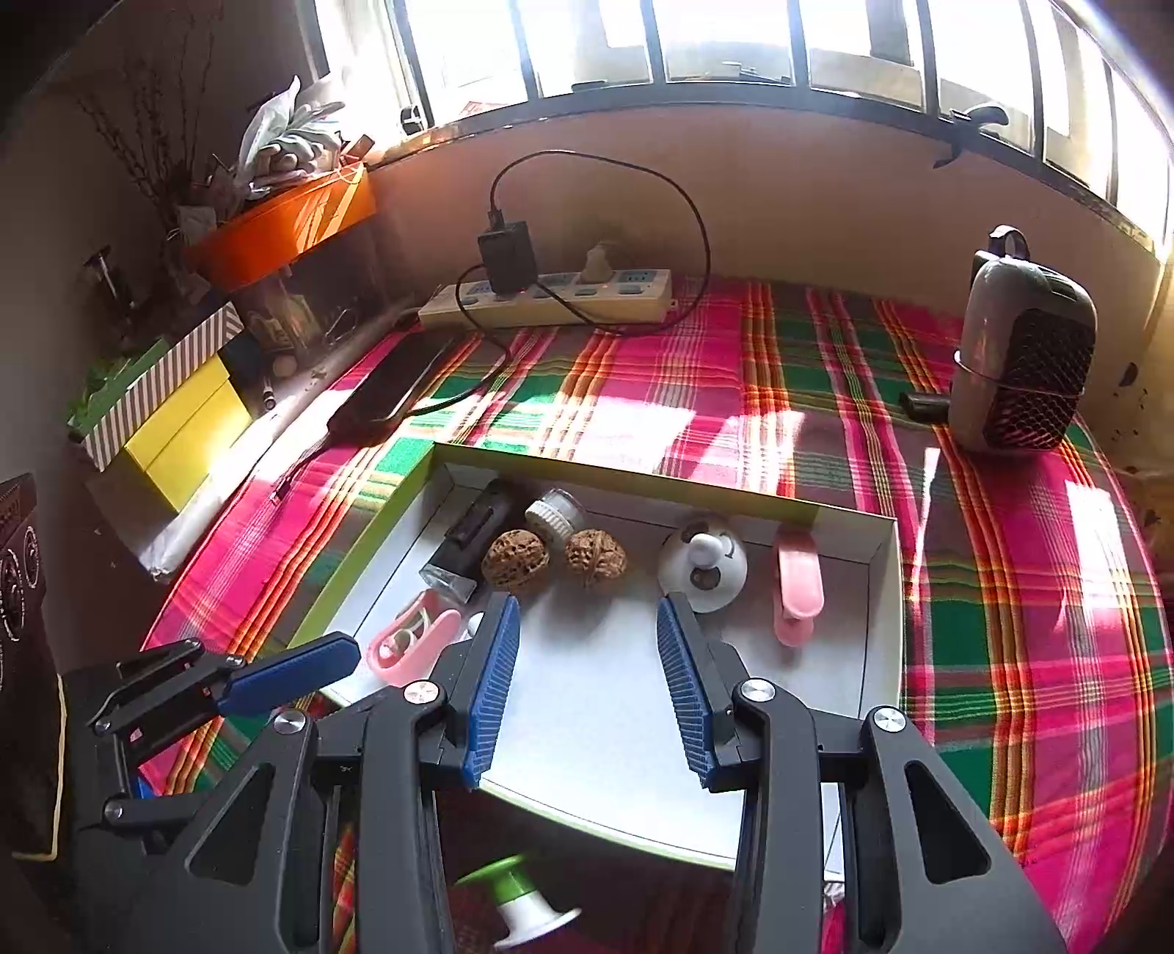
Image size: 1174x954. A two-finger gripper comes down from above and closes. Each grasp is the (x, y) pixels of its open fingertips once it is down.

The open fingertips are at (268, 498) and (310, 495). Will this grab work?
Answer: Yes

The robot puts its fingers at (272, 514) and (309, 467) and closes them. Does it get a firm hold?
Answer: No

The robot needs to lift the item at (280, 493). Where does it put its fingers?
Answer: [[270, 500], [307, 491]]

